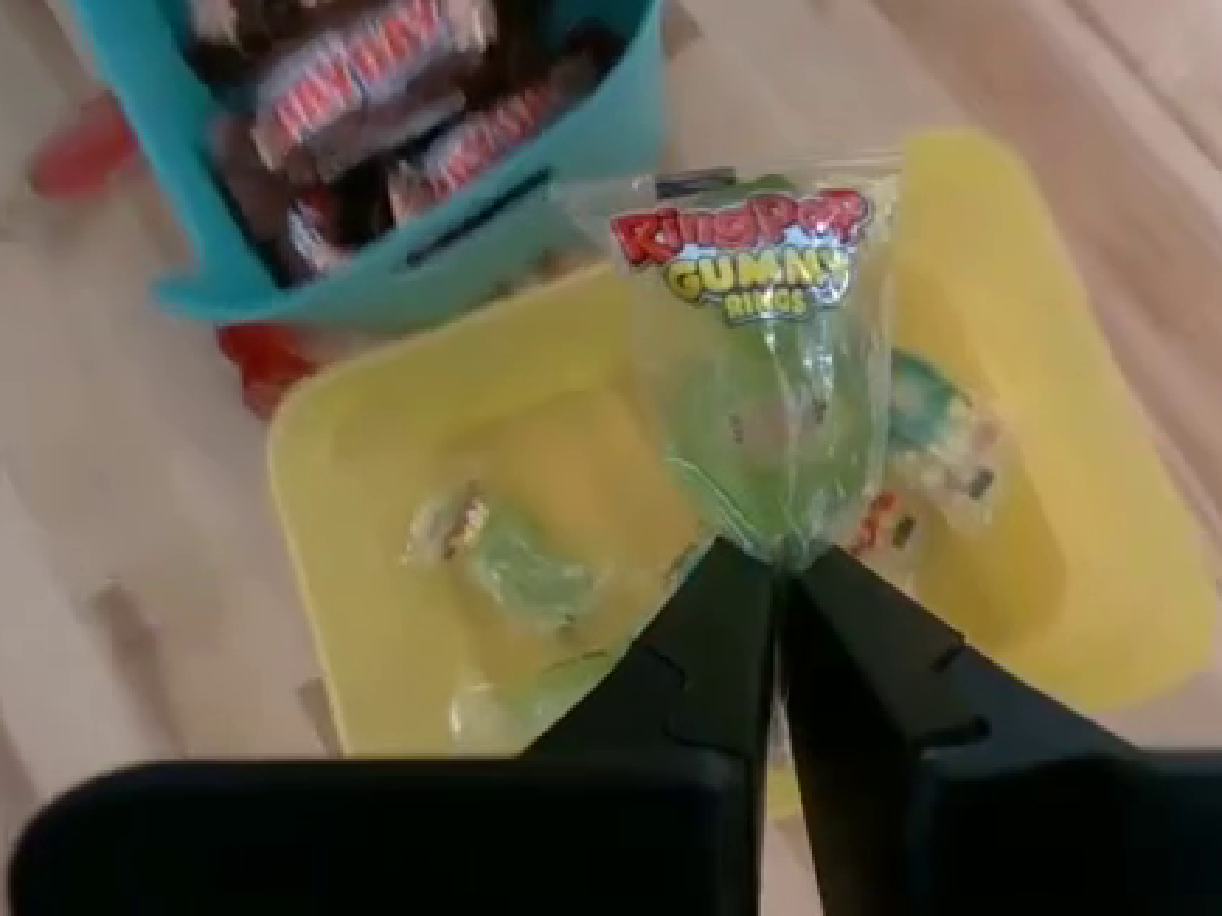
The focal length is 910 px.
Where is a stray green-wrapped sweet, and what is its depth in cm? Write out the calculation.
Location: (481, 535)
Opposite edges: (428, 506), (586, 608)
Apparent size = √((586 − 428)² + (608 − 506)²) = 188 px
Physical size ≈ 5.7 cm
Depth = focal length × physical size / apparent size = 910 × 5.7 / 188 = 27.6 cm
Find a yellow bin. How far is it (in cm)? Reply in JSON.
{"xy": [1074, 594], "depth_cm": 24.6}
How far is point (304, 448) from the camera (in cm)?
22.3
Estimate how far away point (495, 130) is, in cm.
24.8
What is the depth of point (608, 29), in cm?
25.9
